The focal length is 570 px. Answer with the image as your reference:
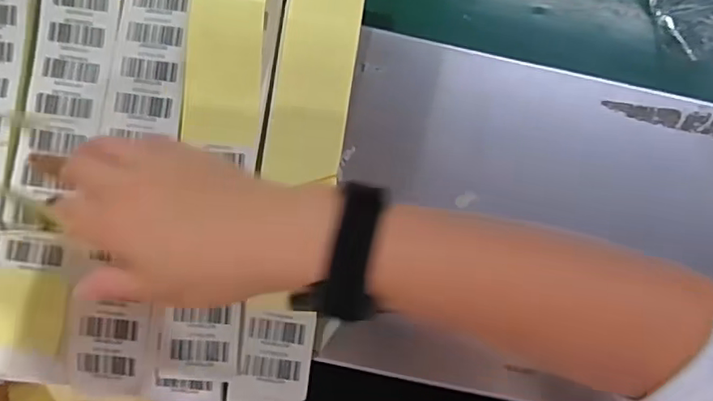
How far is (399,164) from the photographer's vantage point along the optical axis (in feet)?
1.412

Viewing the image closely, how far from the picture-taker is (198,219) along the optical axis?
0.298 m

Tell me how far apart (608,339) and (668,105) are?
0.776 feet

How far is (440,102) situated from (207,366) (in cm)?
24.7

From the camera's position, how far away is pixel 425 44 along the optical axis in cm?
41.0

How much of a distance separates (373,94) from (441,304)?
0.197 meters

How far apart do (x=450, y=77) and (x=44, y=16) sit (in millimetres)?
286

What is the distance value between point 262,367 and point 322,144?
6.22 inches

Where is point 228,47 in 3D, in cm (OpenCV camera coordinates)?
(-8.6, -10.5, 39.4)

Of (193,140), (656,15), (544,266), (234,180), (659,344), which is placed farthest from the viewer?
(656,15)

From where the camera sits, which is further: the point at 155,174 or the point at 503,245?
the point at 155,174

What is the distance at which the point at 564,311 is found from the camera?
265 millimetres

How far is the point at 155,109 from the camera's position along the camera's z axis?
0.398 meters

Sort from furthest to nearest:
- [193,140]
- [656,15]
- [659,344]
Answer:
[656,15] → [193,140] → [659,344]

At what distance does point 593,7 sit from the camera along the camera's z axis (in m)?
0.441

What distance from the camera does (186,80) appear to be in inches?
15.55

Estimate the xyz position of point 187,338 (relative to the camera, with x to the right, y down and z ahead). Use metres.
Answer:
(-0.111, 0.091, 0.383)

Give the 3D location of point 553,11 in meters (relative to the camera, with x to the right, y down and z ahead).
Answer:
(0.155, -0.148, 0.441)

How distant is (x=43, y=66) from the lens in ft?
1.322

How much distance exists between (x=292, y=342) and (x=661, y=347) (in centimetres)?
22.9

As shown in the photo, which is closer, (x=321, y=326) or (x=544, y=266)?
(x=544, y=266)

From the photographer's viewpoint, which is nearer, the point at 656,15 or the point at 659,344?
the point at 659,344

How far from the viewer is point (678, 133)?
0.409 m
